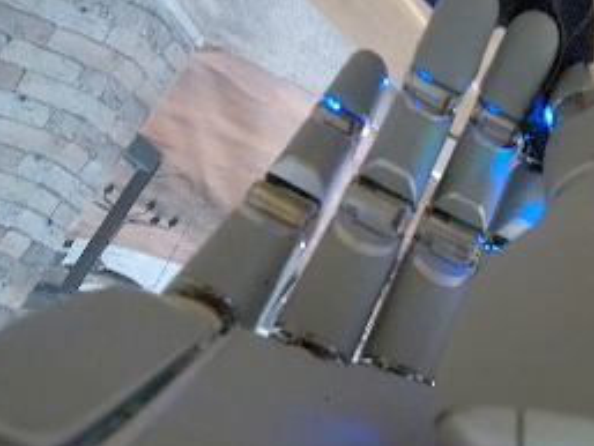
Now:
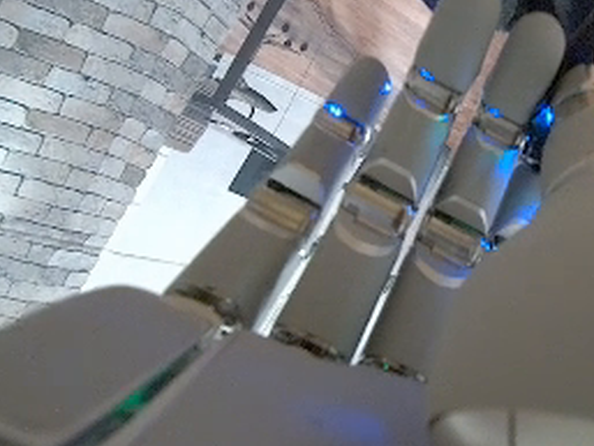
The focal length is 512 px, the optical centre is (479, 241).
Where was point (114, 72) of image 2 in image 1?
out of view
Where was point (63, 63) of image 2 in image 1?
out of view
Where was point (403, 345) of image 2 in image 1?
moved
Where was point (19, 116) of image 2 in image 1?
out of view
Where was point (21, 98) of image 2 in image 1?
out of view
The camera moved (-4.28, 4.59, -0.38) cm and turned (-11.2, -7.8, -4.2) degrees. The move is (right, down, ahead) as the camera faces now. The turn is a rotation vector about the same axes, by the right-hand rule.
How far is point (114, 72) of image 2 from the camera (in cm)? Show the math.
Same point in image 1: out of view, so can't triangulate
Depth by eye ≈ 42.9 cm
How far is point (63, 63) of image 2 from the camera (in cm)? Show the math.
Same point in image 1: out of view, so can't triangulate
Depth by eye ≈ 40.3 cm
